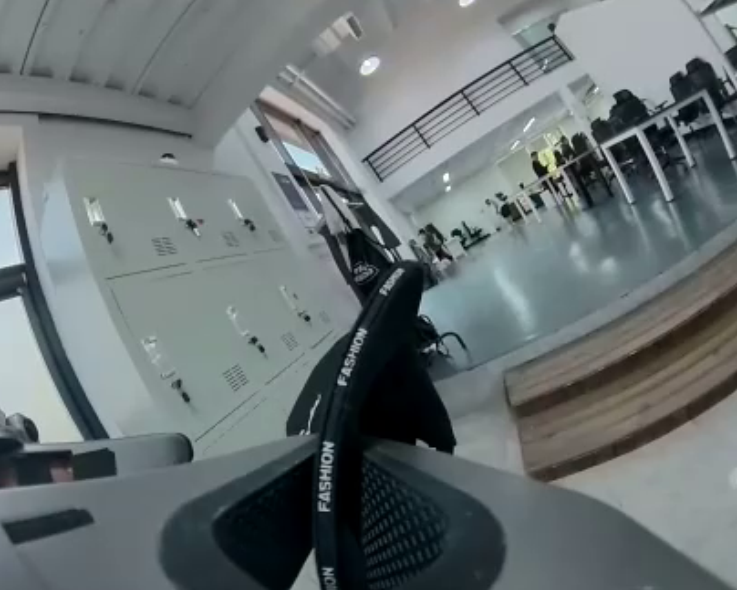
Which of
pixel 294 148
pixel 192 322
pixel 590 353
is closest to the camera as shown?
pixel 192 322

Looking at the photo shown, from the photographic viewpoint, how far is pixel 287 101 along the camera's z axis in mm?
4604

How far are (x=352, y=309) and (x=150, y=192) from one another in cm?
200.7

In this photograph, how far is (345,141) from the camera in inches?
267.45

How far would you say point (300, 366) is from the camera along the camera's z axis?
3.122 feet

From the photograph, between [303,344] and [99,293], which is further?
[303,344]

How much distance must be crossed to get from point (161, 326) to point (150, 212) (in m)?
0.38

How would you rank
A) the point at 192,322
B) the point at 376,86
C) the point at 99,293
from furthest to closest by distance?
the point at 376,86, the point at 192,322, the point at 99,293

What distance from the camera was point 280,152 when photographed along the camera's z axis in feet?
11.79

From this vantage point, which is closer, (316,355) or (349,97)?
(316,355)

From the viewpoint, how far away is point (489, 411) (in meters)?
1.58

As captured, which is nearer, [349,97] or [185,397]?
[185,397]

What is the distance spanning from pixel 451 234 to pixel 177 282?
773.7 centimetres

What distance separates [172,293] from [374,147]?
751.8 cm

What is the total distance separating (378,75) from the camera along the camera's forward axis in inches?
244.68

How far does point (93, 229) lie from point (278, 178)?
88.53 inches

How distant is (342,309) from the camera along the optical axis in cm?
241.4

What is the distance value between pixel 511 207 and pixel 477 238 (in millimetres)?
1189

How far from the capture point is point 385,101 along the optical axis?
6462 millimetres

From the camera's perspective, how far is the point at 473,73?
565.8cm

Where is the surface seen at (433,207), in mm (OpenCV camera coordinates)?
(1848, -2479, 7601)

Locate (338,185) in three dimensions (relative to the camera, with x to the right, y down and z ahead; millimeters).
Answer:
(-560, -2122, 5114)

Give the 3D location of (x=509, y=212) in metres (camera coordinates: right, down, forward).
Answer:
(3.394, -1.965, 6.174)
